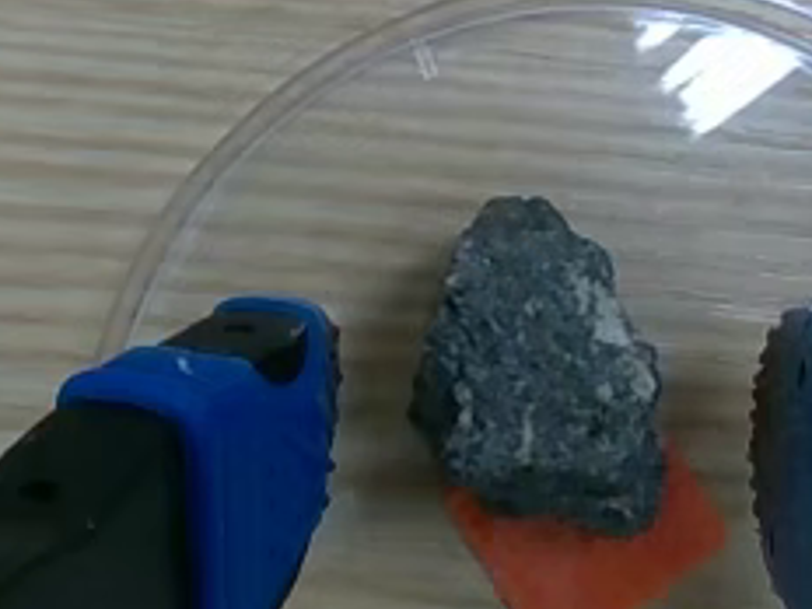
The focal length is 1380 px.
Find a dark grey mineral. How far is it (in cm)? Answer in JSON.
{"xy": [533, 386], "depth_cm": 11.0}
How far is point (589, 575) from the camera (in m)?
0.131
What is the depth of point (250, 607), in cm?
12.5
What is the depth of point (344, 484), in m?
0.131
